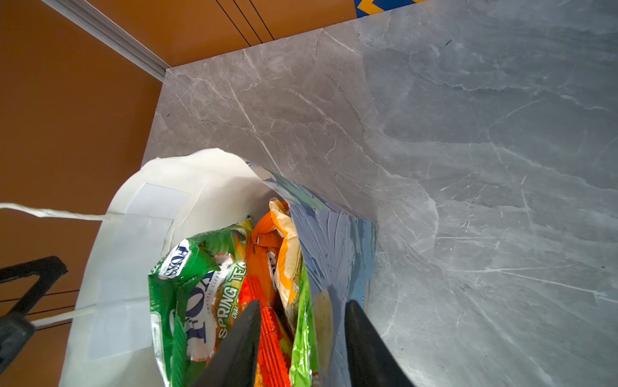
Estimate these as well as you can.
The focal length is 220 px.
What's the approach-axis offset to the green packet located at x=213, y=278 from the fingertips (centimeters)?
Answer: 6.1 centimeters.
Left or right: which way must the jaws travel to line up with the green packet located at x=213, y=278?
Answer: Left.
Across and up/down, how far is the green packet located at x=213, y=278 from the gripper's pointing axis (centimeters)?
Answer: Left: 7.1 centimeters / down: 4.8 centimeters.
